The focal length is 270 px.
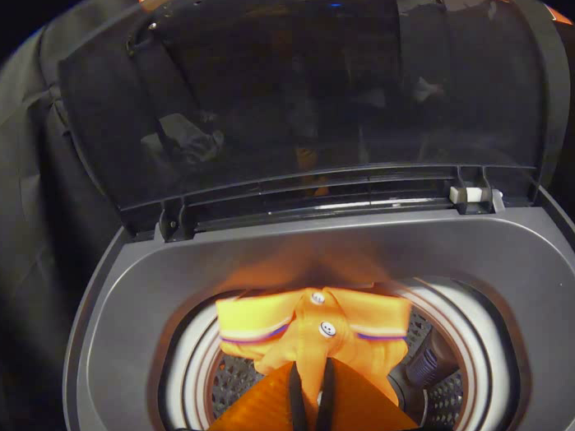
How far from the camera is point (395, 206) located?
165mm

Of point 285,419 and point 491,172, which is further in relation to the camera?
point 491,172

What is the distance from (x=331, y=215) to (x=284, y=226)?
0.030 metres

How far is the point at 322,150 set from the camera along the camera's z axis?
159mm

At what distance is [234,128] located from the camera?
0.154 m

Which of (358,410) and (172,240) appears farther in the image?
(172,240)

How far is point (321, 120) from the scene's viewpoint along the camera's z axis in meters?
0.147

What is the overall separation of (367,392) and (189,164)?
0.183 metres

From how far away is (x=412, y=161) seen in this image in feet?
0.510

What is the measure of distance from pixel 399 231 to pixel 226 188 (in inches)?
4.57

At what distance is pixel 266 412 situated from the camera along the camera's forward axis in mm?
80

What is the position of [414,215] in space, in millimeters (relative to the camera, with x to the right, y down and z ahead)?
(77, -2, 152)

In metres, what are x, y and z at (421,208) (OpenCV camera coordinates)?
(0.085, -0.008, 0.158)

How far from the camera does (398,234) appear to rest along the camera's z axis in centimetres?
15.5

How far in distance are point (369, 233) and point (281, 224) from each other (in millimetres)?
55

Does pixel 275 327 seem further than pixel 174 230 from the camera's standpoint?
No

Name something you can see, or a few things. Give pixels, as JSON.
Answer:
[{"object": "washing machine drum", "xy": [449, 400]}, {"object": "orange polo shirt", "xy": [313, 330]}]

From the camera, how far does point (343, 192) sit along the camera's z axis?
0.174 m
